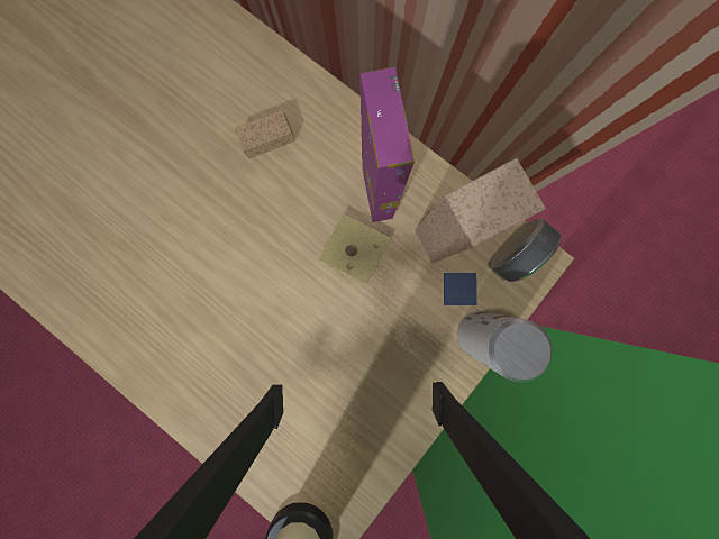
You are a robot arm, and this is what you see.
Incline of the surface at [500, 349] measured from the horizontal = 1°
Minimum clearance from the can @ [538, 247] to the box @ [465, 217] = 0.030 metres
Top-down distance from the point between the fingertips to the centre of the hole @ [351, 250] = 0.114 metres
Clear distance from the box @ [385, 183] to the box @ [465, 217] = 0.037 metres
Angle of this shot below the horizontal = 86°
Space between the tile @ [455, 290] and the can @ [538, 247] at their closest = 0.024 metres
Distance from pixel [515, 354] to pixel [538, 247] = 0.131 metres
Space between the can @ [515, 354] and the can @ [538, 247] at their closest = 0.046 metres
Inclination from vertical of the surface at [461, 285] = 90°
